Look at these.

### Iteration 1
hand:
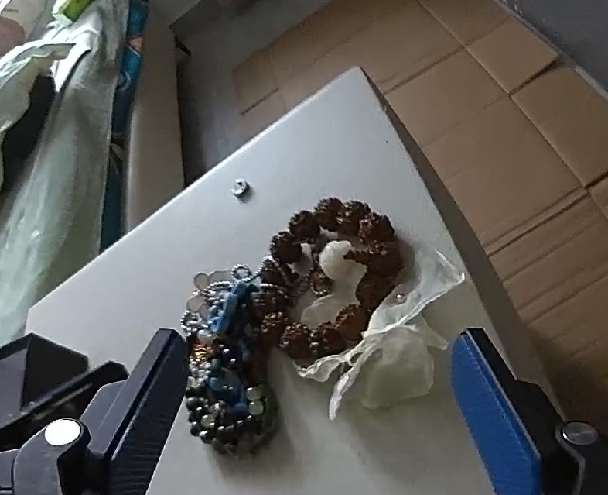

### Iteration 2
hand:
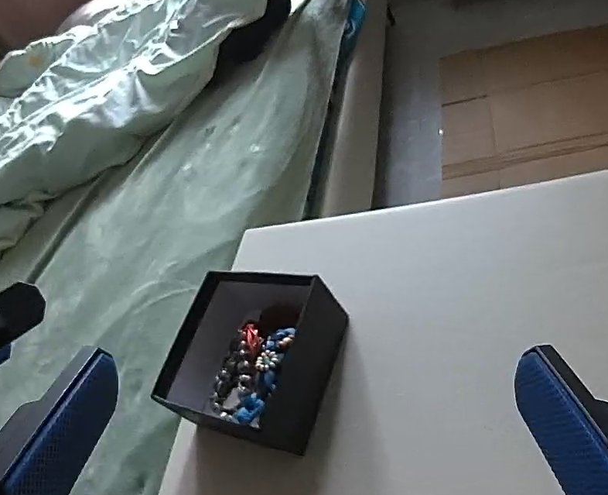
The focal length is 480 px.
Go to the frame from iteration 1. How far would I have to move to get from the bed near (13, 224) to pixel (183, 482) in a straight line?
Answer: 0.563 m
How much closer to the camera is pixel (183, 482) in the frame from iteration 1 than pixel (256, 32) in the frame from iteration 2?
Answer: 0.510 m
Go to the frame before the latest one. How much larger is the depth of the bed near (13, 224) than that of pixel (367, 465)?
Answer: 0.436 m
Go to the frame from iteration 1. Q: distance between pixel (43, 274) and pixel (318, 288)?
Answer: 0.439 m
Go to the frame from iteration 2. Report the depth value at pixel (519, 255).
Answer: 0.319 m
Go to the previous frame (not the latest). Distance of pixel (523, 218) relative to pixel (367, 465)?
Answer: 0.562 m
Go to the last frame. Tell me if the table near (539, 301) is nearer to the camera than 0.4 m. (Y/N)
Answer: Y
